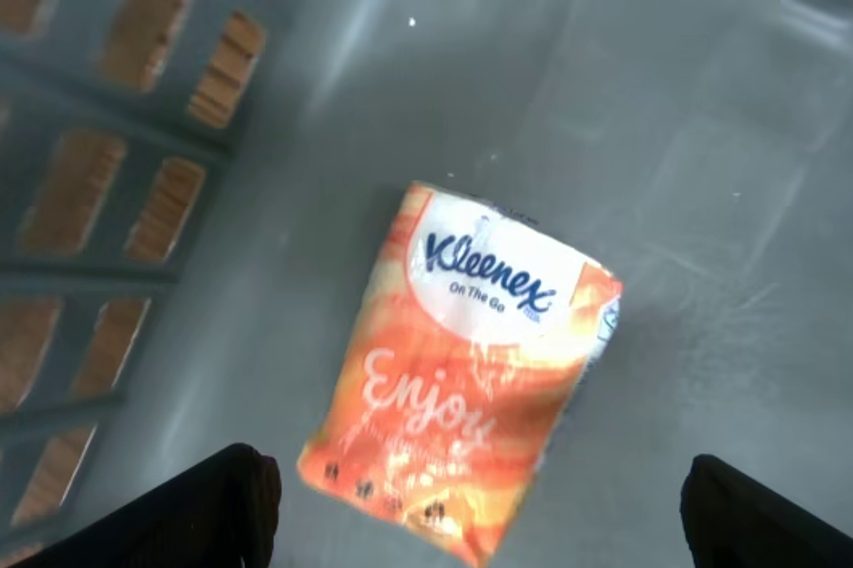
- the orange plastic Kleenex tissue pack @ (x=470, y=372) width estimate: 2 inches
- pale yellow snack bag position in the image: not in frame
